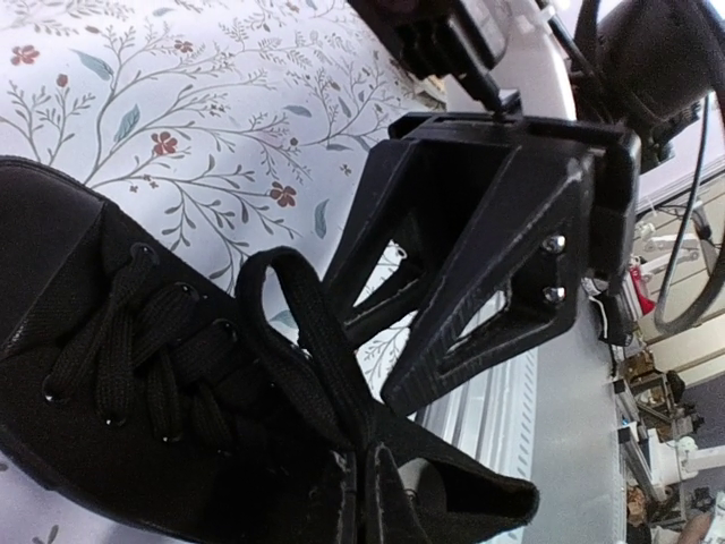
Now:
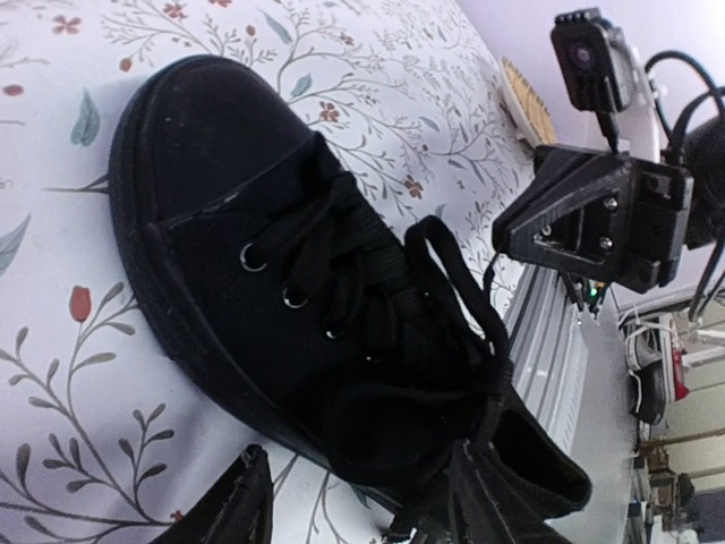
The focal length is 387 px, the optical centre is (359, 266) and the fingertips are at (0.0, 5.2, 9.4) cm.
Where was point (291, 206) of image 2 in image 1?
[84, 319]
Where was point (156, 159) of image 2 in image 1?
out of view
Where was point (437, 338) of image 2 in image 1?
[281, 423]
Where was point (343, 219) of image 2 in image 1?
[140, 314]
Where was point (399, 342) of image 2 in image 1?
[236, 442]
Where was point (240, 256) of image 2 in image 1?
[45, 395]
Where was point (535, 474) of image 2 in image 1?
[468, 503]
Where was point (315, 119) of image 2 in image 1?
[146, 159]
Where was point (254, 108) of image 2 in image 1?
[21, 217]
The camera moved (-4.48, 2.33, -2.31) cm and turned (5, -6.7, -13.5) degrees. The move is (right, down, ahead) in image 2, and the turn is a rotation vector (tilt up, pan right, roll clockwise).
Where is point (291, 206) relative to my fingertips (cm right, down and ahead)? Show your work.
In image 1: (84, 319)
Lens distortion: too large to triangulate
Depth: about 11.4 cm
Right of the camera = (x - centre x) * depth / focal length = (291 - 359) * 11.4 / 387 = -2.0 cm
Down from the camera = (y - centre y) * depth / focal length = (206 - 266) * 11.4 / 387 = -1.8 cm
Offset = (right, down, depth) - fingertips = (-2.0, -1.8, 11.4) - (0.0, 5.2, 9.4) = (-2.0, -7.0, 2.0) cm
Between the fingers? no
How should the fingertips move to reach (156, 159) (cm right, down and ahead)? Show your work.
In image 1: out of view, so can't triangulate
Depth: about 9.3 cm
Right of the camera: about -5.5 cm
Down from the camera: about -2.9 cm
Offset = (right, down, depth) - fingertips = (-5.5, -2.9, 9.3) - (0.0, 5.2, 9.4) = (-5.5, -8.1, -0.1) cm
Between the fingers? no
